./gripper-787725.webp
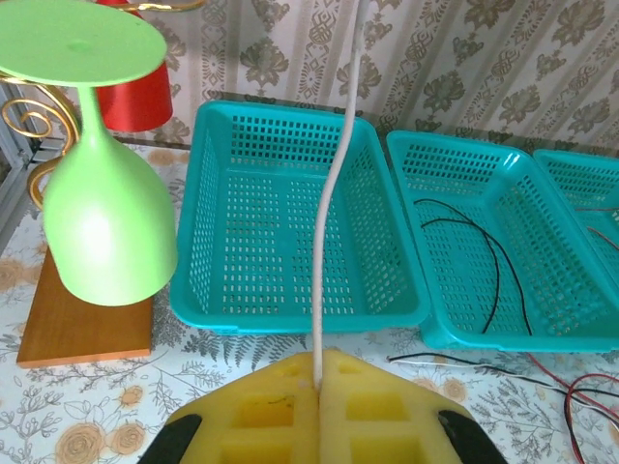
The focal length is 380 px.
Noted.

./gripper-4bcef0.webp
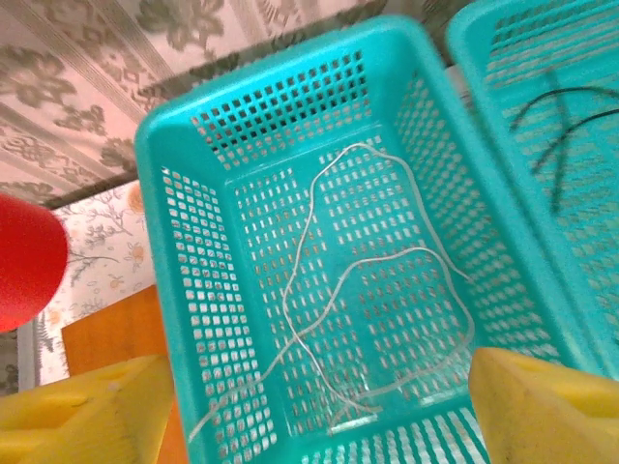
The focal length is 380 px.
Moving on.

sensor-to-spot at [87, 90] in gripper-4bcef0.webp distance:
331 millimetres.
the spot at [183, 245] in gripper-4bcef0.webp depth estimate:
318 millimetres.
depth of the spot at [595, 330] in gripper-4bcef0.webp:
223 millimetres.
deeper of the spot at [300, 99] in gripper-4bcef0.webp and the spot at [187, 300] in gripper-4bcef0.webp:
The spot at [300, 99] in gripper-4bcef0.webp.
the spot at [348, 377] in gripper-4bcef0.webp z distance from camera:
340 millimetres.
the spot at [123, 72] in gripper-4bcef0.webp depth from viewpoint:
324 millimetres.
